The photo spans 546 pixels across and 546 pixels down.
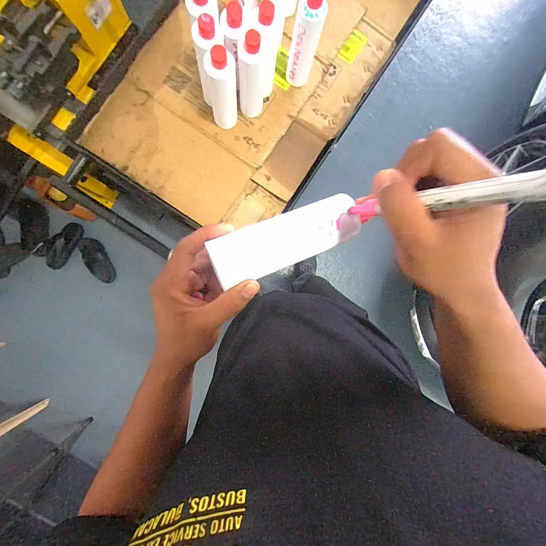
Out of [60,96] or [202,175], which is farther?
[60,96]

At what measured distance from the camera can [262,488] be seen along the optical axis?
304mm

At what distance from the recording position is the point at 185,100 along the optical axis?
1.794 feet

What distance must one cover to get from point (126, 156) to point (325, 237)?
50.7 cm

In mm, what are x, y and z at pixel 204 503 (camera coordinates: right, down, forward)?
(-48, 159, 175)

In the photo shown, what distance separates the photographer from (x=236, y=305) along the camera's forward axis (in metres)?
0.23

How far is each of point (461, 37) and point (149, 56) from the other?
1880 mm

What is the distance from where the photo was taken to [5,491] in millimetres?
886

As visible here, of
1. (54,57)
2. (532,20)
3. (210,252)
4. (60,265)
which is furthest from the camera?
(532,20)

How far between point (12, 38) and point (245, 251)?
0.91 metres

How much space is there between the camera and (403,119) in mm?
1476

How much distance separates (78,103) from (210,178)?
495mm

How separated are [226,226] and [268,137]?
0.42 meters

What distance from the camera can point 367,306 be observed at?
4.668 feet

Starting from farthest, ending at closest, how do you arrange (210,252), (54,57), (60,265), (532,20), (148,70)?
(532,20) → (60,265) → (54,57) → (148,70) → (210,252)

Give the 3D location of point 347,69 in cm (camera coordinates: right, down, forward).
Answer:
(17.3, -47.5, 59.2)

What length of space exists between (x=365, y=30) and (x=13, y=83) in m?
0.84

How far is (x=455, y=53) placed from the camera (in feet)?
4.86

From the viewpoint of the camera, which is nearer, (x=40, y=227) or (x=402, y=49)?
(x=40, y=227)

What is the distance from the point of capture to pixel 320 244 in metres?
0.24

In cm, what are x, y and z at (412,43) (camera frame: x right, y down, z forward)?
(80.3, -131.7, 145.7)

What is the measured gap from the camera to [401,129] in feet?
4.79
